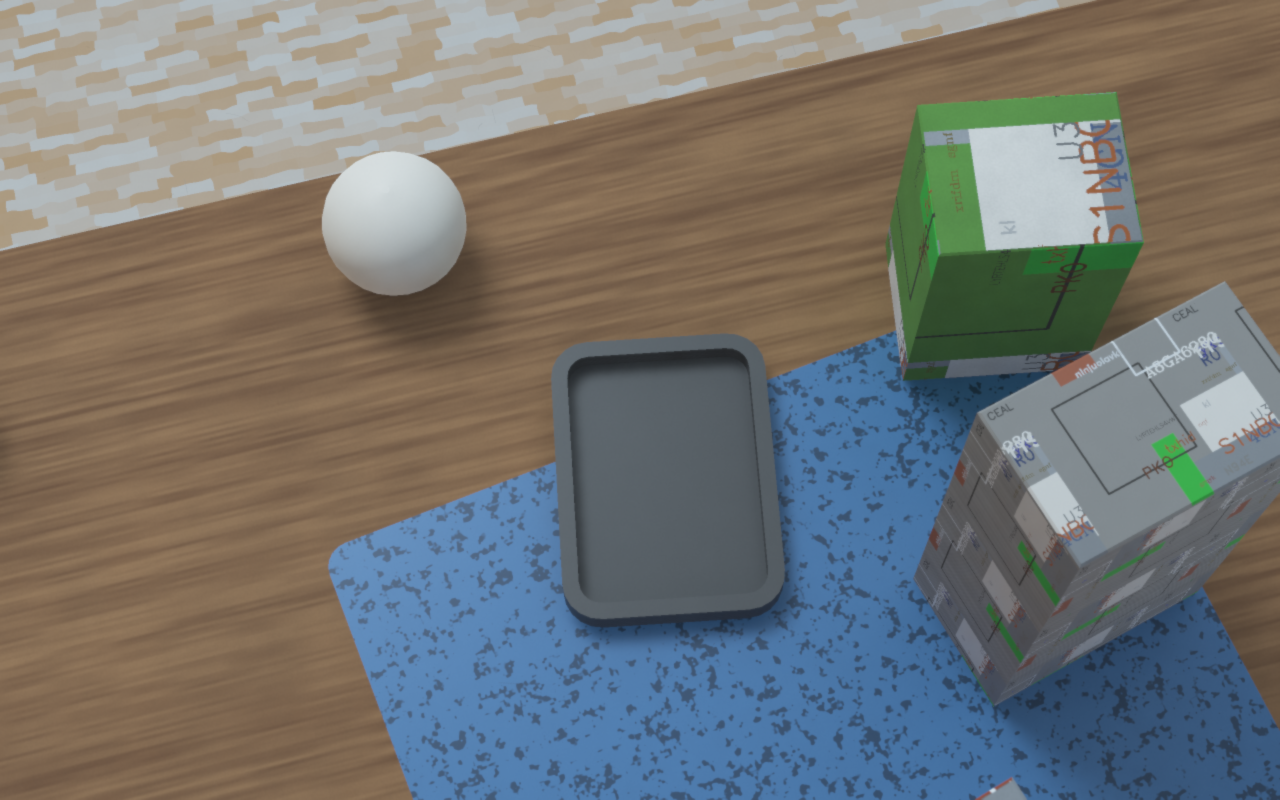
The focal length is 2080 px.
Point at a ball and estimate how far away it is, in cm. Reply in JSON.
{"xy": [394, 223], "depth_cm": 79.3}
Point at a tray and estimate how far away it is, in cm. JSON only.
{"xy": [666, 481], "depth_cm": 80.6}
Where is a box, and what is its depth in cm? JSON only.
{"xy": [1105, 492], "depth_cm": 62.4}
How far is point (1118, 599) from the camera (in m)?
0.71
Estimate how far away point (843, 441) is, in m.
0.81
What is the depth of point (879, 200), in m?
0.85
